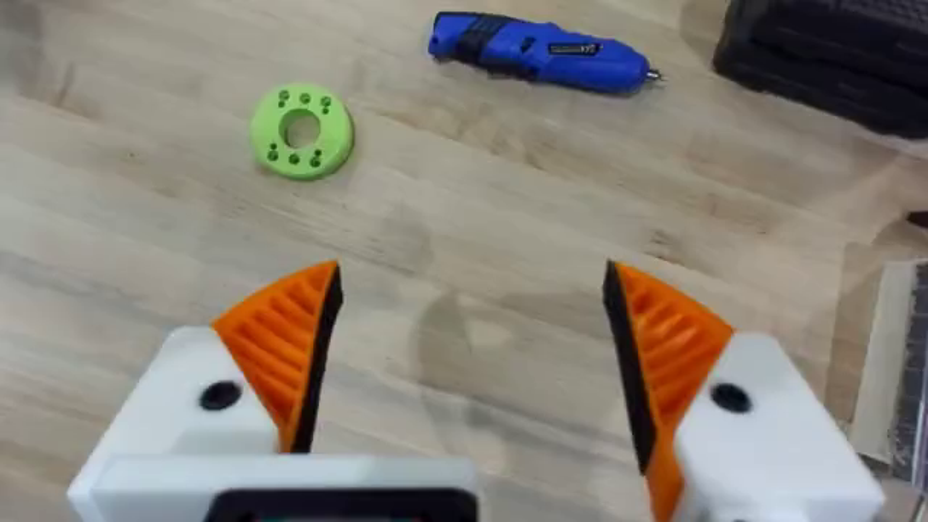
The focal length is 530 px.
[request] Tell me how far it is between the blue screwdriver @ x=516, y=48 and the green disc @ x=297, y=100. Give it in centimeters.
[reply] It comes to 20.6 centimetres.
[request] For my lab report, what is the width of the green disc? Give it in centimeters.
[reply] Close to 9.2 centimetres.
